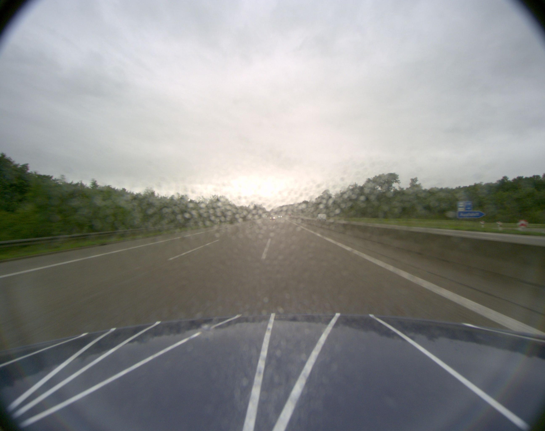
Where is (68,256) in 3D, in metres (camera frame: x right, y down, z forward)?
(-9.87, 1.89, 9.23)

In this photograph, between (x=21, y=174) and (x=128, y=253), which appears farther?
(x=21, y=174)

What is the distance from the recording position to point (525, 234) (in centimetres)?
1731

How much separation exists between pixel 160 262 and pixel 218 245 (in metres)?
4.15

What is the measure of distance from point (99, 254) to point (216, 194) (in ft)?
145

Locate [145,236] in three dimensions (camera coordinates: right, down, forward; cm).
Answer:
(-1204, 173, 1805)

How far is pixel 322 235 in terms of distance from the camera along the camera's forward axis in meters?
15.1

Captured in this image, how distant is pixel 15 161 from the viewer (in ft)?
144

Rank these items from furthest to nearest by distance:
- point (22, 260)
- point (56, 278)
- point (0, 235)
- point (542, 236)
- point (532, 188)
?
point (532, 188), point (542, 236), point (0, 235), point (22, 260), point (56, 278)

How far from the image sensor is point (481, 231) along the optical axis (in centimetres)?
2089

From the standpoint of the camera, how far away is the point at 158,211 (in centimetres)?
2569

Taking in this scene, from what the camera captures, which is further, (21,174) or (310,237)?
(21,174)

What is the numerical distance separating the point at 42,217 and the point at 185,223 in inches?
778

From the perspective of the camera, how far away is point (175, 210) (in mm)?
29917

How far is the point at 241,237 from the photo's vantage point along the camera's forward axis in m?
15.2

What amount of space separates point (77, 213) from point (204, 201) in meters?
32.7

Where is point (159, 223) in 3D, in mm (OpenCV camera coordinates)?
(-15222, 767, 25486)

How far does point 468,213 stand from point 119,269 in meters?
36.7

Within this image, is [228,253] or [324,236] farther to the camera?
[324,236]

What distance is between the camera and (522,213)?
2947 inches

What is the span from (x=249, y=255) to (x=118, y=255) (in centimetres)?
640

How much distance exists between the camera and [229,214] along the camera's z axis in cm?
6283

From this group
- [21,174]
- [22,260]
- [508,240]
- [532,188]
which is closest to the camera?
[22,260]
